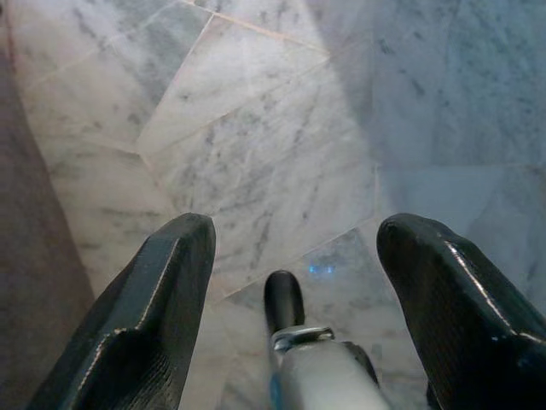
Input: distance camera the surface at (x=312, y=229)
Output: Approximately 671 mm.
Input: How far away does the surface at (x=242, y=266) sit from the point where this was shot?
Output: I'd say 668 mm.
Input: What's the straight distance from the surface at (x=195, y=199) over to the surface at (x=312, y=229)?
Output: 234 mm
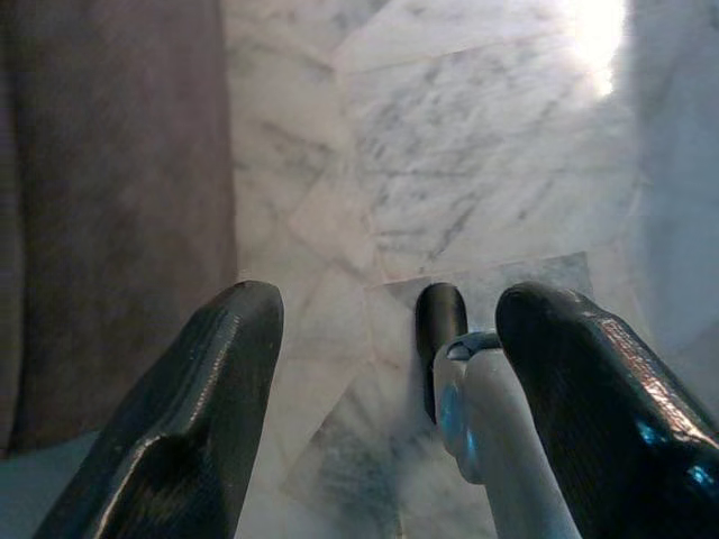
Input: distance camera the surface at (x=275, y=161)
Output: Approximately 683 mm.
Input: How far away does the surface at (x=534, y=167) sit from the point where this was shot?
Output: I'd say 647 mm.
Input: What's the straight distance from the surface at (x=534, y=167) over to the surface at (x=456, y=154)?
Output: 111 mm
